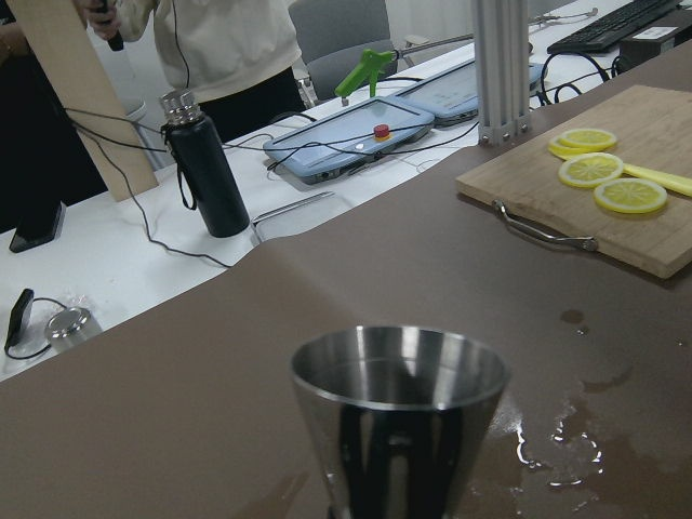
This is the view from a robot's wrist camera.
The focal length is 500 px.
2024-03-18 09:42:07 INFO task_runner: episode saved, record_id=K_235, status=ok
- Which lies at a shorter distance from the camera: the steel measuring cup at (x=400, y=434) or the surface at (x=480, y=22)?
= steel measuring cup at (x=400, y=434)
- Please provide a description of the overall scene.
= A shiny metal cup stands on a brown surface in the foreground, with spilled liquid beside it and a board holding lemon slices at the right. Behind it, a white table holds a dark bottle, blue devices, a keyboard and several cables. A person in a light-coloured top stands in the background, near an office chair.
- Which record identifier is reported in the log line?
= K_235
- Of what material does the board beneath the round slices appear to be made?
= Wood
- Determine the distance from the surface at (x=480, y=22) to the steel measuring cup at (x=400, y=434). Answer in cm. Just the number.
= 52.8
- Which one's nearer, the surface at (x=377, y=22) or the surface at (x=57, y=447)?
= surface at (x=57, y=447)
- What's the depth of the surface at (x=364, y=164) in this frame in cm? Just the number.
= 91.8
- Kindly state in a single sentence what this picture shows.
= The picture shows a metal cup and a board of lemon slices on a brown surface, with a cluttered white table and a person behind them.
